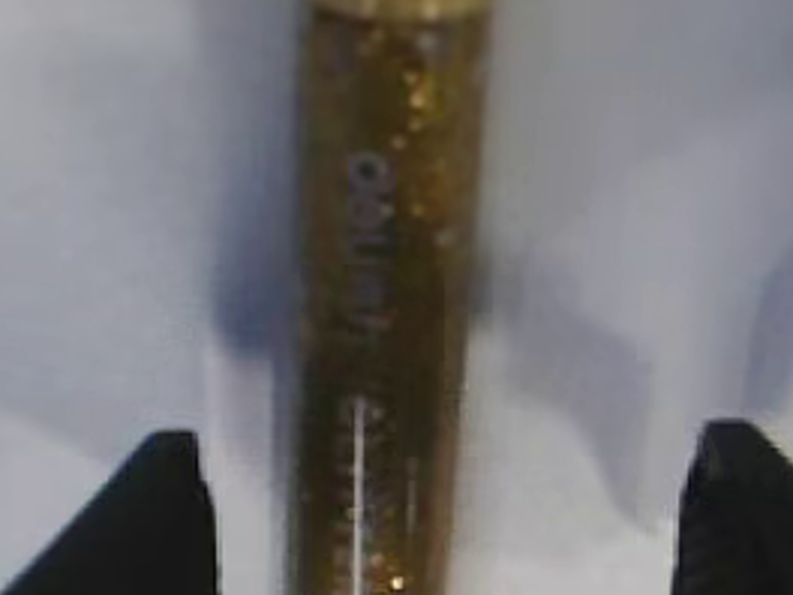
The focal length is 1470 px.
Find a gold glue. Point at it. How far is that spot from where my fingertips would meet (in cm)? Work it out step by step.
Where the fingertips would meet: pixel (437, 469), depth ≈ 12.1 cm
Gold glue: pixel (385, 247), depth ≈ 11.1 cm
Ahead = object depth - fingertip depth = 11.1 - 12.1 = -1.0 cm
Right of the fingertips ≈ -0.4 cm
Down from the fingertips ≈ -1.9 cm
Straight-line distance = √(ahead² + right² + down²) = √((-1.0)² + (-0.4)² + (-1.9)²) = 2.2 cm
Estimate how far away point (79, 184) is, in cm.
12.3
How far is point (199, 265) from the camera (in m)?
0.12
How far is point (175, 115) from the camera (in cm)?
11.9
